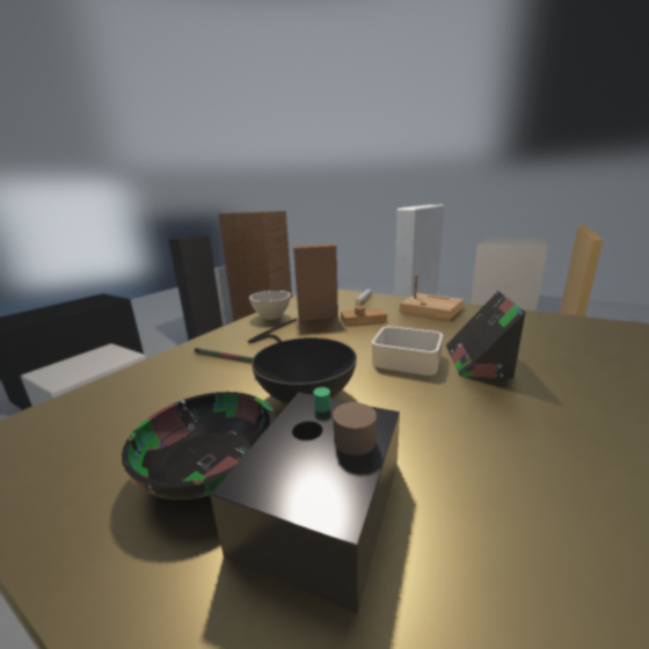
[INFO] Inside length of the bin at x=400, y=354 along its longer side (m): 0.08
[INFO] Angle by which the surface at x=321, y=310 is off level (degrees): 90
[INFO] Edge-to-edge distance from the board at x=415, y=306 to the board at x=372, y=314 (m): 0.04
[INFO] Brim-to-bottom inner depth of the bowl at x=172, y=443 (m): 0.03
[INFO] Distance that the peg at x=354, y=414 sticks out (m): 0.02
